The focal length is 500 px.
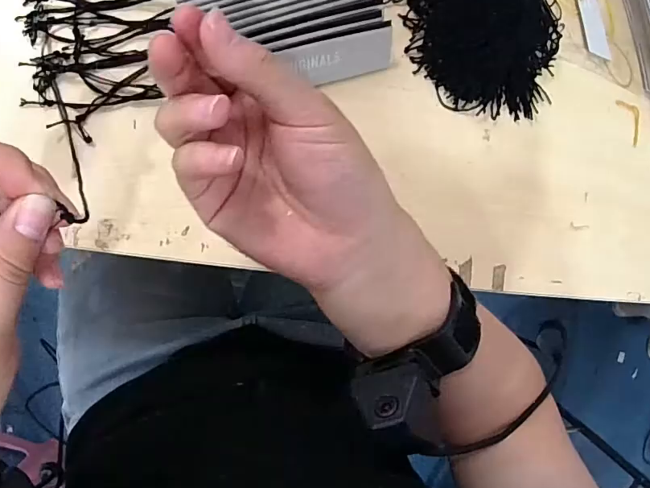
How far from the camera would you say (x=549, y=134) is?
359 millimetres

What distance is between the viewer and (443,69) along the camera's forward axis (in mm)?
329

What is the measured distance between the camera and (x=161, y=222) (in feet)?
0.92

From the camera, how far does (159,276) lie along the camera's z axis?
41.6 centimetres

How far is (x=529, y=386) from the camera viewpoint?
0.992ft

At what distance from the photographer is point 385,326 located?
225 mm

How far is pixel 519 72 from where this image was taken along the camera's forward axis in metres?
0.35

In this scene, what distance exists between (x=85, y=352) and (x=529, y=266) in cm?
38.1

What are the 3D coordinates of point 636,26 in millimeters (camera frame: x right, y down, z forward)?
(330, -205, 392)

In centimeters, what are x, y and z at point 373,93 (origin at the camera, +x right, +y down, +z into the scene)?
(3.5, -9.8, 31.8)

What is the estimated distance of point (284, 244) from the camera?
200 mm

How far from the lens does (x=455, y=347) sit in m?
0.24

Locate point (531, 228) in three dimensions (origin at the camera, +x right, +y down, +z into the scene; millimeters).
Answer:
(158, -10, 351)
